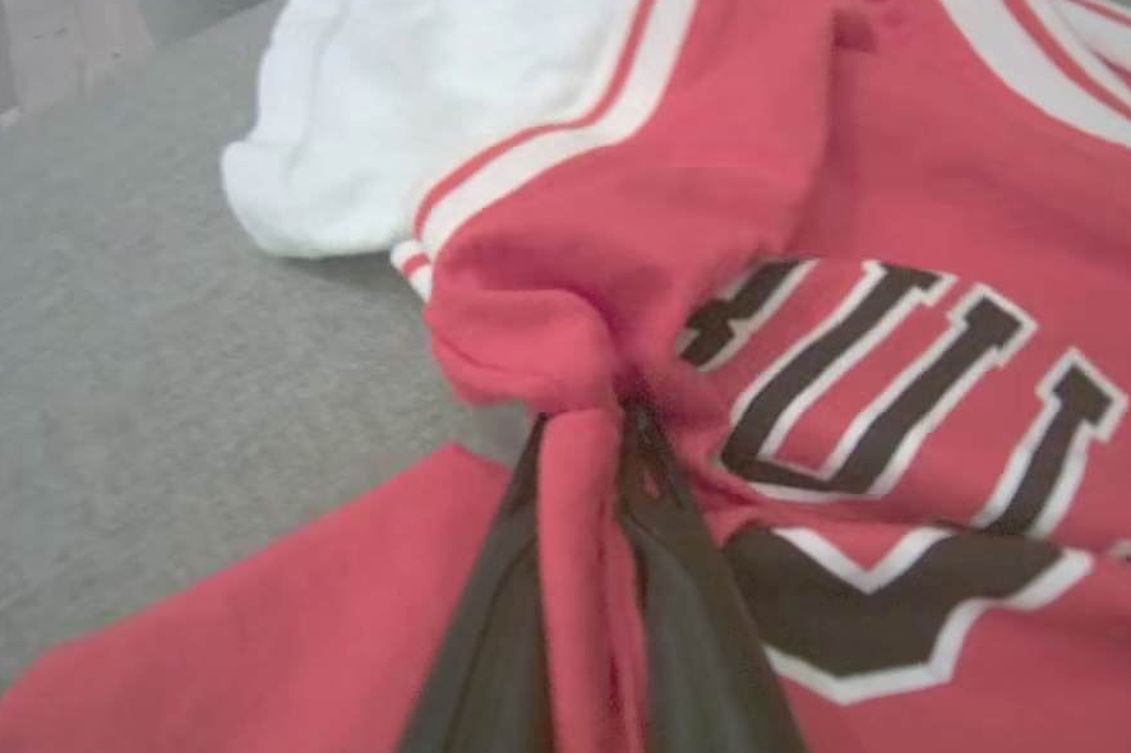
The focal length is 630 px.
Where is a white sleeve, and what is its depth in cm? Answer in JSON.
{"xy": [426, 58], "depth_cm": 14.8}
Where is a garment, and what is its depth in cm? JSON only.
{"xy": [892, 208], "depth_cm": 11.7}
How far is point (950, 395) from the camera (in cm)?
9.4
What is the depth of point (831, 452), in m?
0.09
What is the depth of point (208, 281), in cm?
13.5
